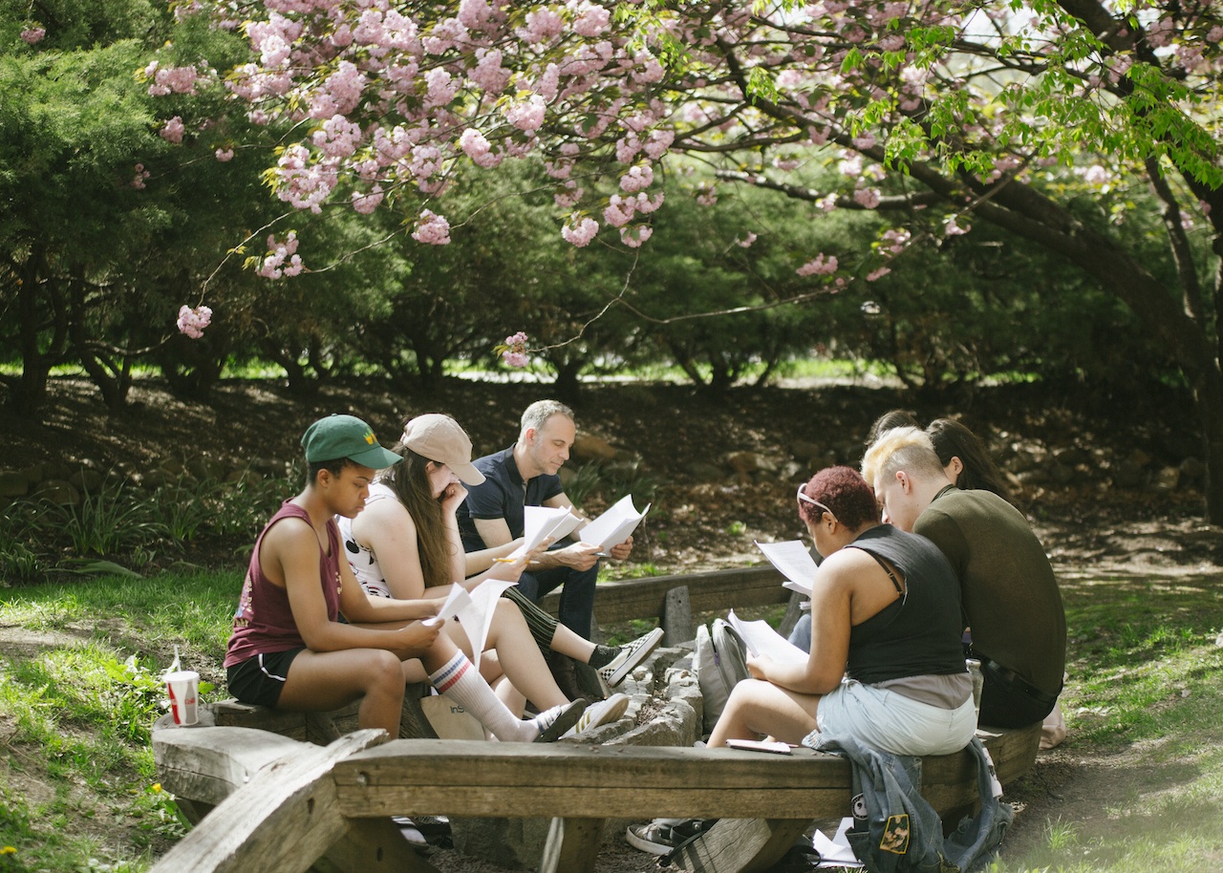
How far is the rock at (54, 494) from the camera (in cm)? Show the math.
Edges: (36, 488), (80, 498)
Real size ≈ 30.1 cm
Apparent size = √((80 − 36)² + (498 − 488)²) = 45 px
Focal length ≈ 1080 px
Distance = focal length × real size ÷ apparent size = 1080 × 30.1 ÷ 45 = 722.4 cm
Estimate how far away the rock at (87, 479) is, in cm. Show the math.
Edges: (73, 472), (101, 487)
Real size ≈ 22.3 cm
Apparent size = √((101 − 73)² + (487 − 472)²) = 32 px
Distance = focal length × real size ÷ apparent size = 1080 × 22.3 ÷ 32 = 752.6 cm
